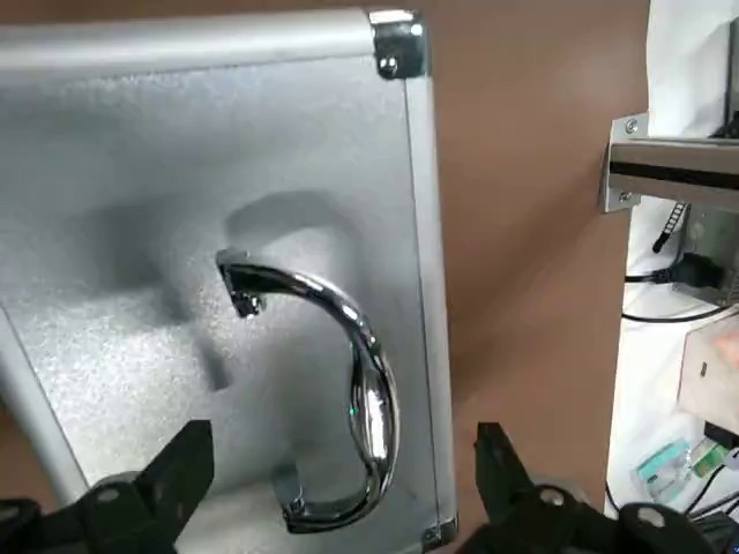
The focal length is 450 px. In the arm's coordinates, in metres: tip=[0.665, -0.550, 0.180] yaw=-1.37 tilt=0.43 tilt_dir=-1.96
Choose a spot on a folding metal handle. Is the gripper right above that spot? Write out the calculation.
Folding metal handle: at (359, 382)
Where the gripper would land: (332, 397)
Error right in the image ≈ 0.007 m
Error up in the image ≈ 0.013 m
Image right, in the arm's axes = (cos(yaw), sin(yaw)) = (cos(-1.37), sin(-1.37)) = (0.199, -0.980)
Image up, in the arm's axes = (-sin(yaw), cos(yaw)) = (0.980, 0.199)
Move = error right × image right + error up × image up = 0.007 × (0.199, -0.980) + 0.013 × (0.980, 0.199) = (0.014, -0.004) m
Goal = tip + move = (0.665, -0.550) + (0.014, -0.004) = (0.679, -0.554) m
Distance to move = √(0.014² + (-0.004)²) = 0.015 m
Lined up (within 0.02 m)? 0.015 < 0.02, so yes
